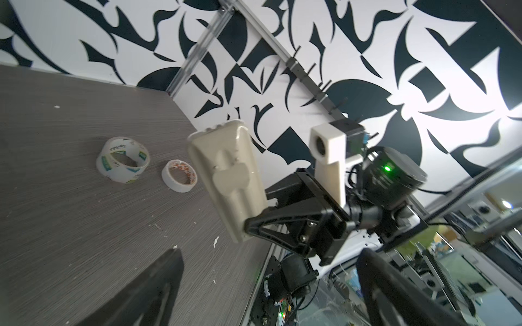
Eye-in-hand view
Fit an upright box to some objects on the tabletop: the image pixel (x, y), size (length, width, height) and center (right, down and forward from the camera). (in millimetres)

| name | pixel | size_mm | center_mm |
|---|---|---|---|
| white masking tape roll | [121, 159] | [87, 86, 49] | [-308, -6, 417] |

